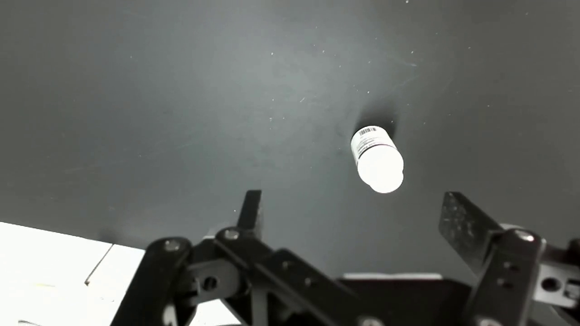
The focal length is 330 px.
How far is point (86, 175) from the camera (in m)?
0.522
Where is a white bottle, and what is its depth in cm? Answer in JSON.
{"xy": [375, 153], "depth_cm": 40.8}
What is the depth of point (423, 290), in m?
0.092
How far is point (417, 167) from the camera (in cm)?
50.5
